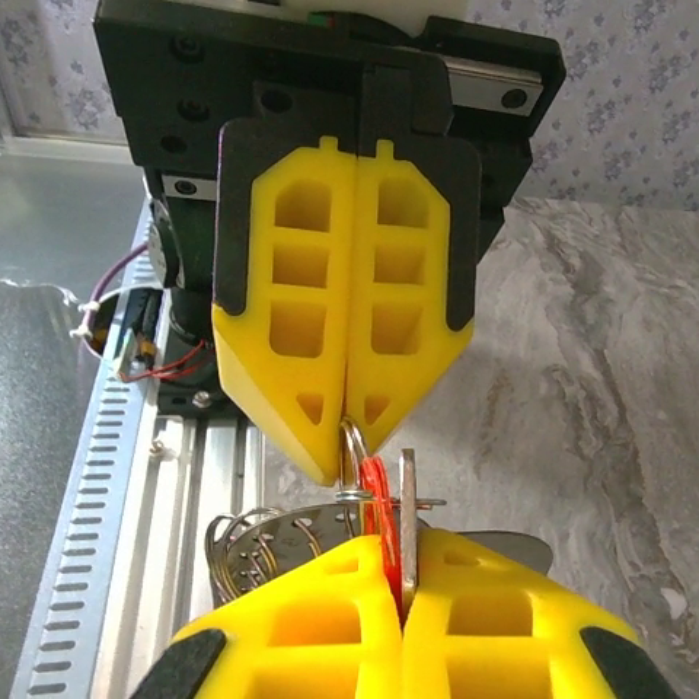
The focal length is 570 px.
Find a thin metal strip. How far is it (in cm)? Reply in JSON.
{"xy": [61, 641], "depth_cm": 32.4}
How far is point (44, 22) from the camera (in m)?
0.583
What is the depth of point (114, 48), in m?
0.109
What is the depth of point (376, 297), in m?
0.109
